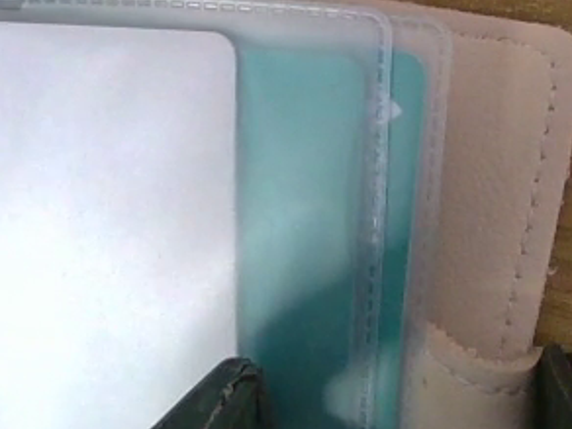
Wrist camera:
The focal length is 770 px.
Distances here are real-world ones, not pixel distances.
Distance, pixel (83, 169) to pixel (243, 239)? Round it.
Roughly 2 cm in a straight line.
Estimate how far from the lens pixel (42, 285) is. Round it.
Its depth is about 10 cm.
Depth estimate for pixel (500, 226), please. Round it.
9 cm.
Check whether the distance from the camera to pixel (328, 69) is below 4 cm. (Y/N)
N
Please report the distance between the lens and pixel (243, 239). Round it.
Approximately 9 cm.
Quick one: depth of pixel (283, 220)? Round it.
About 9 cm.
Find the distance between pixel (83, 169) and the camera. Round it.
Close to 10 cm.
